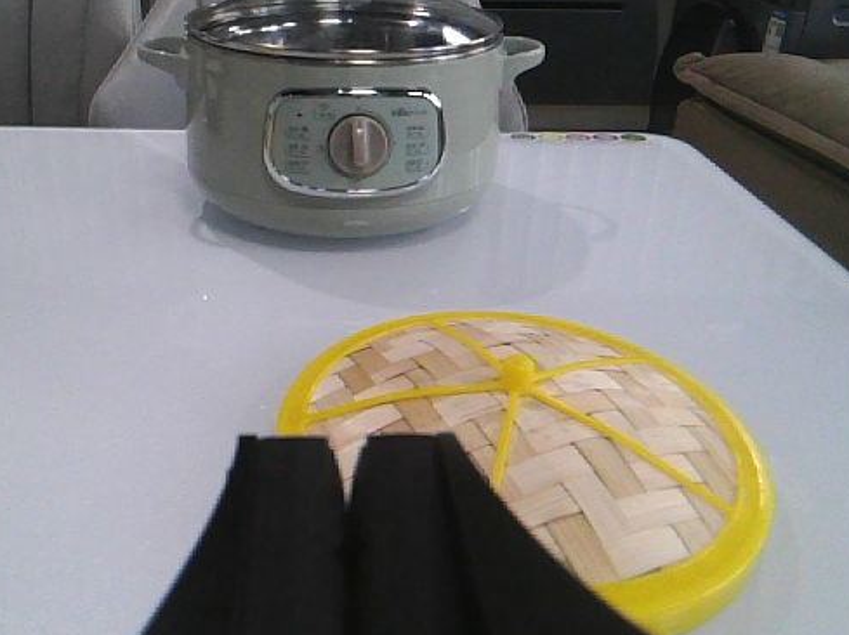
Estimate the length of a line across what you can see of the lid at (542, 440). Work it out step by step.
Real span ≈ 21.7 cm
Opposite edges: (338, 343), (764, 547)
Span in the image = √((764 - 338)² + (547 - 343)²) = 472 px
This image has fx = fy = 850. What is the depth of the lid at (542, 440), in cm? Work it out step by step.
Depth = focal length · real span / span in the image = 850 · 21.7 / 472 = 39.1 cm
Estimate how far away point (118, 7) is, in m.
1.335
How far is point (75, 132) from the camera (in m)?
0.850
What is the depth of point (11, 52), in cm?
145.9
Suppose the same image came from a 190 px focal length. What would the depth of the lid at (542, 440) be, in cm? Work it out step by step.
Depth = focal length · real span / span in the image = 190 · 21.7 / 472 = 8.7 cm
